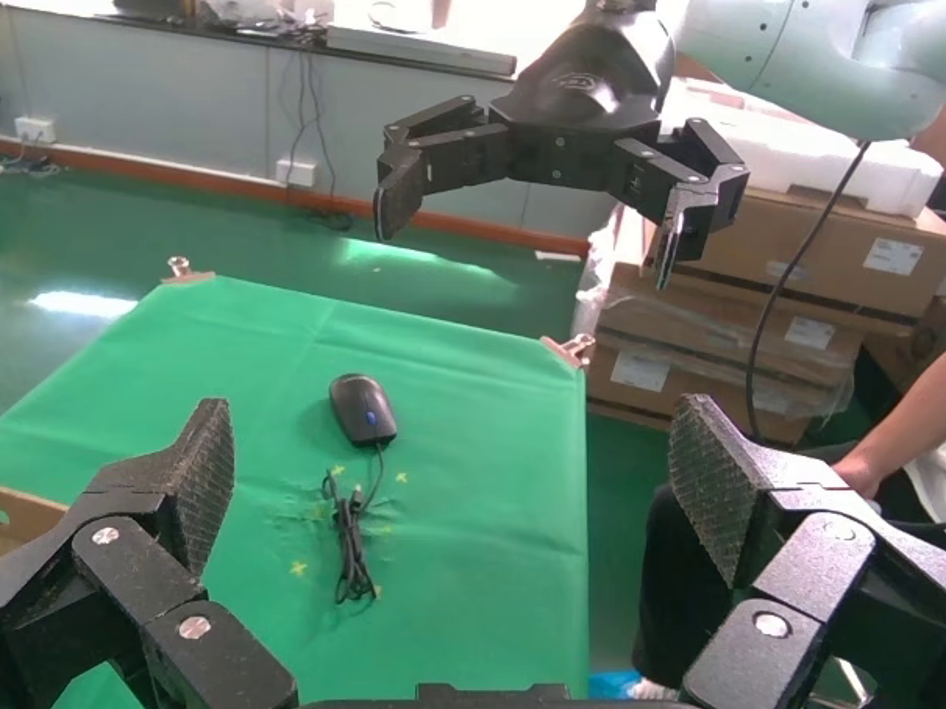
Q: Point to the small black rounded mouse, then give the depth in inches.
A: (362, 409), 28.2 in
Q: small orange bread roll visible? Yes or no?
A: No
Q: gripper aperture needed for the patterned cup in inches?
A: Not found
